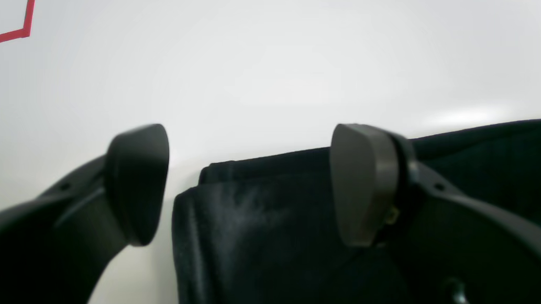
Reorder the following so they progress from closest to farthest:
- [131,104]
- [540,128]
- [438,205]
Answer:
[438,205] → [540,128] → [131,104]

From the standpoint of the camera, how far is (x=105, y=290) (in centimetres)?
21.4

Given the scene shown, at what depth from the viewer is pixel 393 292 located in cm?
15.8

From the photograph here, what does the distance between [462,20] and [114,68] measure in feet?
0.901

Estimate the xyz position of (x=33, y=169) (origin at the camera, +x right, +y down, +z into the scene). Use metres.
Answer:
(-0.215, 0.016, 0.246)

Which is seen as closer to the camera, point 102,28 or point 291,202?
point 291,202

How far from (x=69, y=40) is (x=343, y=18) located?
0.260 m

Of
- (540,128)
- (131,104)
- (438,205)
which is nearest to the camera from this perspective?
(438,205)

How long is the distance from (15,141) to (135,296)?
0.191 m

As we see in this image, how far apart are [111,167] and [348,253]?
13.9 cm

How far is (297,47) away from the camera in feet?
0.713

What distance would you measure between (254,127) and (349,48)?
8.8 centimetres

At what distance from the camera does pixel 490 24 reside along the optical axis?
189mm

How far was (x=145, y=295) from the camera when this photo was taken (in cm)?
20.4

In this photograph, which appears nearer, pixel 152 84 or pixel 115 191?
pixel 115 191

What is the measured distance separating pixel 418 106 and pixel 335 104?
0.170 feet

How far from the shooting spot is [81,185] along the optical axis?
2.80 inches

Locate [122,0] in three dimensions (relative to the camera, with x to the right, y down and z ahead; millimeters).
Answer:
(-143, -147, 272)

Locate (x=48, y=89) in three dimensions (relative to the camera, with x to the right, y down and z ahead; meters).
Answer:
(-0.214, -0.060, 0.264)

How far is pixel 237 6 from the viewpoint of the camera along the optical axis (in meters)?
0.239

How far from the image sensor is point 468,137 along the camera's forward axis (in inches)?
6.84

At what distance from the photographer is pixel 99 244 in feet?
0.241

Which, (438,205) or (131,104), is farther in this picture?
(131,104)
